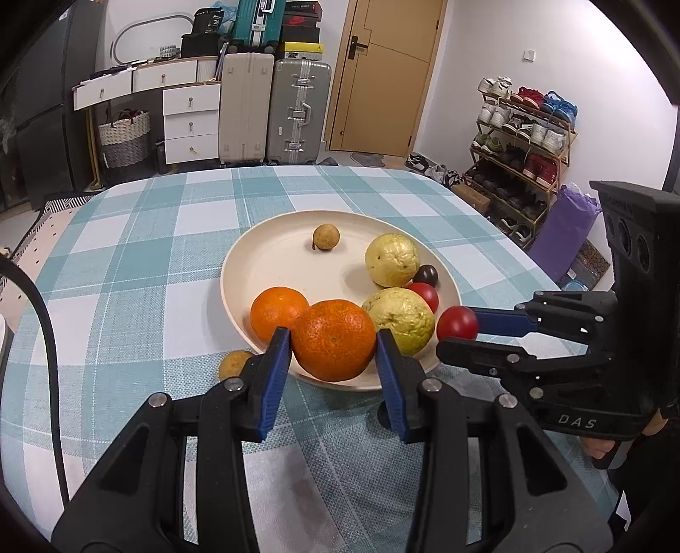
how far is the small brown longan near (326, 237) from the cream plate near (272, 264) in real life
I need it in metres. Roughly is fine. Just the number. 0.06
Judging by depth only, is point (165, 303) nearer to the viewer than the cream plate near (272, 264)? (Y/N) Y
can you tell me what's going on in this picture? a gripper is holding an orange over a plate of fruit on a checked tablecloth while a second gripper holds a small red fruit, with suitcases and a shoe rack in the background.
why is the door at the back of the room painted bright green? the door isn't green, it's a tan brown colour.
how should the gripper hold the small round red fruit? gently, so it doesn't get squashed
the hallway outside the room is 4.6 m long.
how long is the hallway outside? 4.6 m
